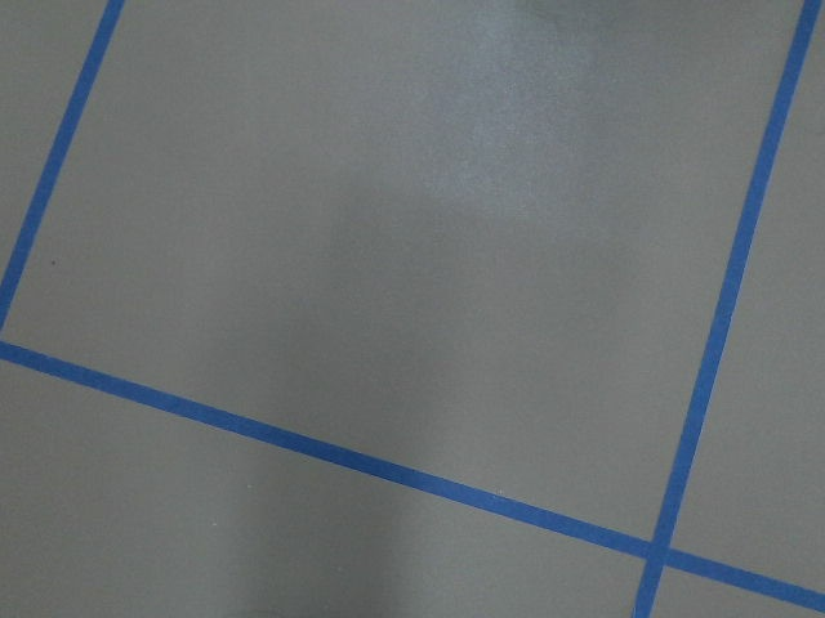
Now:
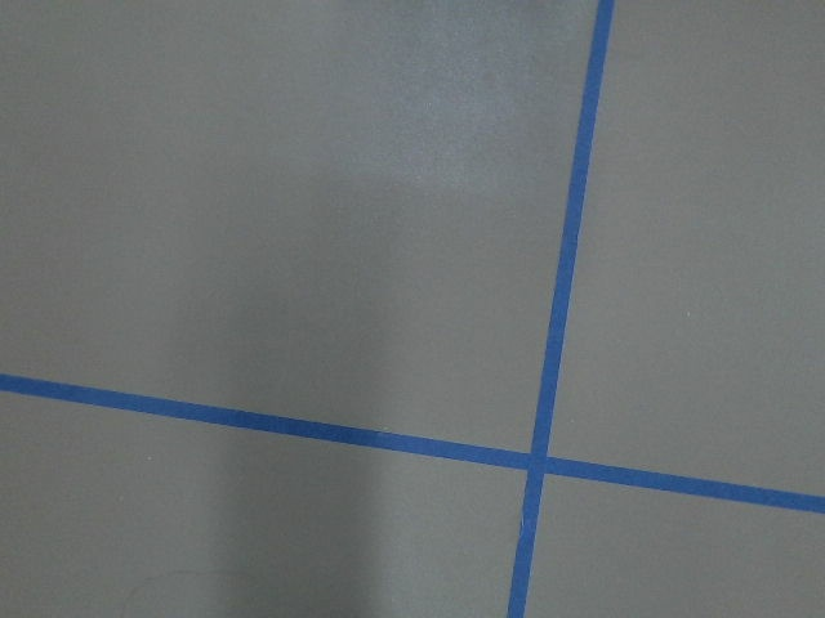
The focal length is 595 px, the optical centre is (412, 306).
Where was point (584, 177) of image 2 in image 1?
[746, 253]
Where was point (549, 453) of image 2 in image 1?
[672, 544]
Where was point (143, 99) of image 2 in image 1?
[290, 109]
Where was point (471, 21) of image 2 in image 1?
[644, 72]
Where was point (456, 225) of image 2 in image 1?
[602, 286]
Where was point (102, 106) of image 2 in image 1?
[247, 110]
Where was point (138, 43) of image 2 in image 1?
[292, 50]
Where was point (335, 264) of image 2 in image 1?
[468, 309]
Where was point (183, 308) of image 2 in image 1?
[303, 333]
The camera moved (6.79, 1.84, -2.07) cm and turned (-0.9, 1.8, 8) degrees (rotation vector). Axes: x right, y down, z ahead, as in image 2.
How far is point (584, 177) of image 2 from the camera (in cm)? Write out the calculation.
In image 1: (746, 253)
Lens distortion: small
With the camera's turn undone = (746, 253) rotated by (0.9, -1.8, -8) degrees = (712, 201)
Parallax in x = 712 − 584 = 128 px
Pixels from centre = 712 − 412 = 300 px
Depth = (focal length × move right − pixels from centre × move ahead) ÷ parallax = (595 × 6.79 − 300 × (-2.07)) ÷ 128 = (4040.05 − (-621)) ÷ 128 = 4661.05 ÷ 128 = 36.4 cm
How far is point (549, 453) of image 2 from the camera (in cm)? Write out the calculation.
In image 1: (672, 544)
Lens distortion: small
With the camera's turn undone = (672, 544) rotated by (0.9, -1.8, -8) degrees = (678, 494)
Parallax in x = 678 − 549 = 129 px
Pixels from centre = 678 − 412 = 266 px
Depth = (focal length × move right − pixels from centre × move ahead) ÷ parallax = (595 × 6.79 − 266 × (-2.07)) ÷ 129 = (4040.05 − (-550.62)) ÷ 129 = 4590.67 ÷ 129 = 35.6 cm
